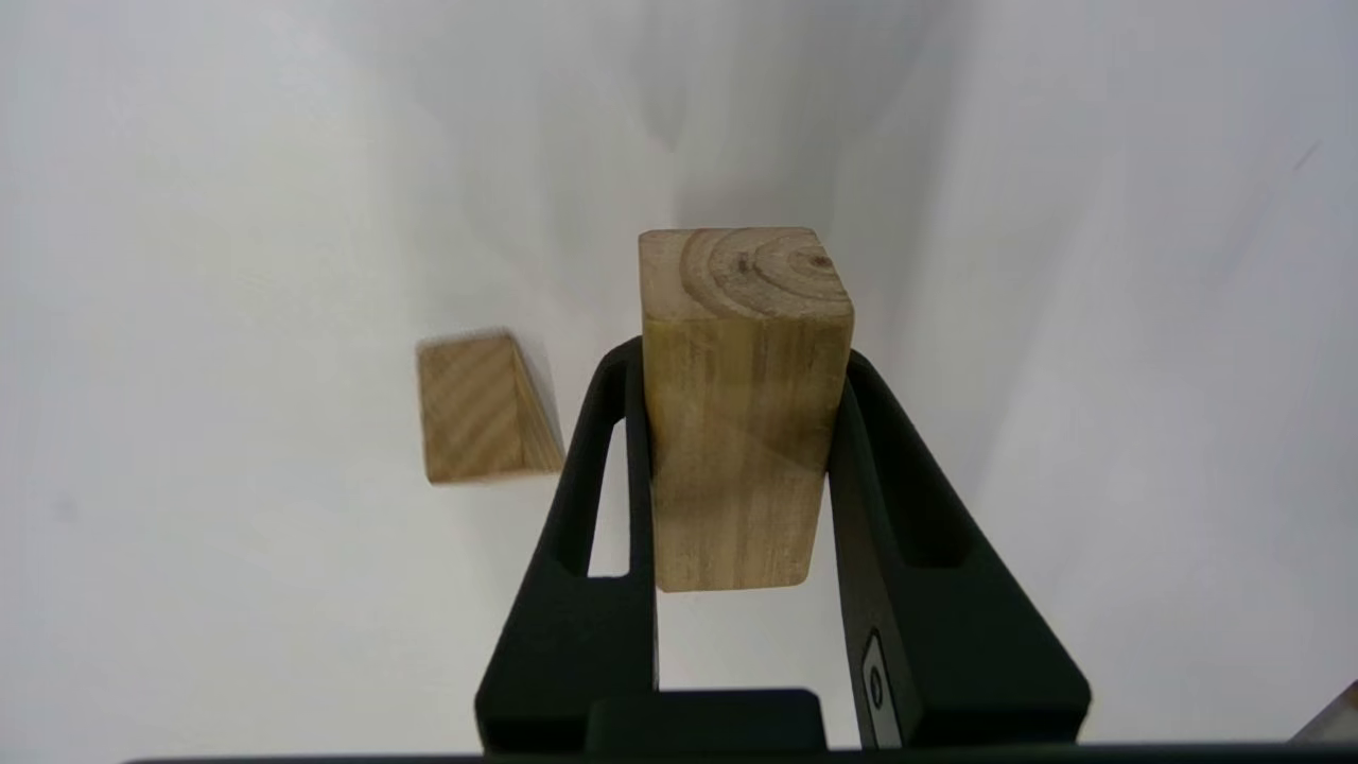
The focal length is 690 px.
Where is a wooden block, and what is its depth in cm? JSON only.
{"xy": [747, 309], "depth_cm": 9.6}
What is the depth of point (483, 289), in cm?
16.3
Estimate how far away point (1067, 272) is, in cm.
16.0
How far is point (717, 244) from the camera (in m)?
0.111
